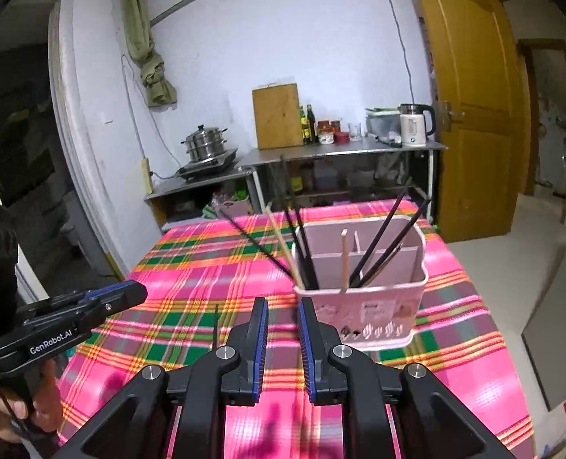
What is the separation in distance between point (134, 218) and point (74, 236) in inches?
57.37

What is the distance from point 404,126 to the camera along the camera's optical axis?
3.668ft

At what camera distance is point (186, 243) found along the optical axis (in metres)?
0.647

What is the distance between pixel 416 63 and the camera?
4.036 feet

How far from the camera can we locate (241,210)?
1.419 m

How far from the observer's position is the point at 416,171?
1.473m

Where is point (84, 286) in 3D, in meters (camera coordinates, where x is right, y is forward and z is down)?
(-1.920, 1.724, 0.516)

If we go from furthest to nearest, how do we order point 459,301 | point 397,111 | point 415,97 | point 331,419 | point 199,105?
point 199,105 → point 415,97 → point 397,111 → point 459,301 → point 331,419

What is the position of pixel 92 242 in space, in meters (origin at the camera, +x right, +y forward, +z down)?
(-1.569, 1.555, 0.082)

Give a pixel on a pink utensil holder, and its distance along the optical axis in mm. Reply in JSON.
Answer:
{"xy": [365, 315], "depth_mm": 252}

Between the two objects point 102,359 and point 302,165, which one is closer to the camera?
point 102,359

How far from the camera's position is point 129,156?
4.072ft

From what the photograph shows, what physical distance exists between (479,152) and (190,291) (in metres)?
1.738

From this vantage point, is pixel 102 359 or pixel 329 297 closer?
pixel 329 297

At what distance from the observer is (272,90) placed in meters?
1.451

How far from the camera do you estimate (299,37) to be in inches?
50.29

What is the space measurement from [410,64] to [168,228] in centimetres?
206.3

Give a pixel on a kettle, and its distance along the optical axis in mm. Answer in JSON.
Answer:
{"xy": [415, 124], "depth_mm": 1066}

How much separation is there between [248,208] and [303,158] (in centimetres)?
43.9
